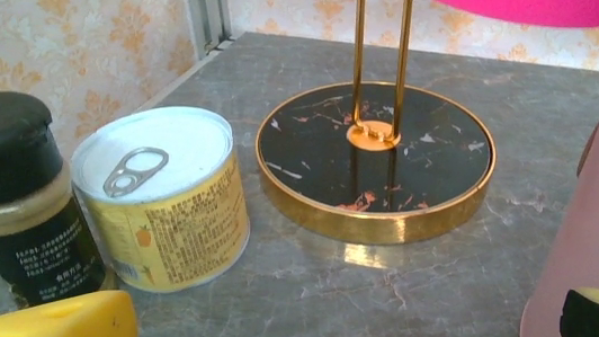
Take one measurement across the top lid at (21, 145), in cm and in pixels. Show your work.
True size ~ 3.9 cm
Edges: (21, 94), (21, 197)
Apparent size = 197 - 94 = 103 px
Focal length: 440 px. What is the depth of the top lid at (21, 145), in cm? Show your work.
Depth = focal length * true size / apparent size = 440 * 3.9 / 103 = 16.7 cm
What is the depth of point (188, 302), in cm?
21.2
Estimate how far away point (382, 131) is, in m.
0.29
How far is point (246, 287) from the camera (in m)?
0.22
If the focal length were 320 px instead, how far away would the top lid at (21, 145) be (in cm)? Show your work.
Depth = focal length * true size / apparent size = 320 * 3.9 / 103 = 12.1 cm
